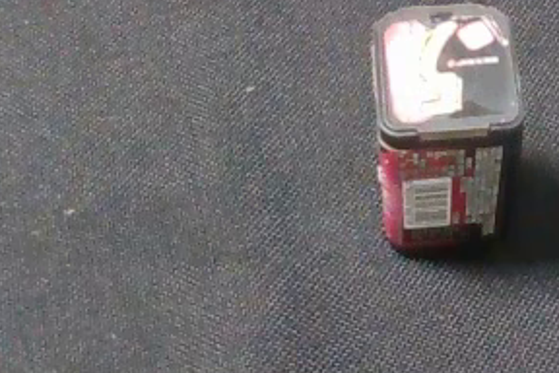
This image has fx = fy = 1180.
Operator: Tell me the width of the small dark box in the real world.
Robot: Approx. 42 mm.
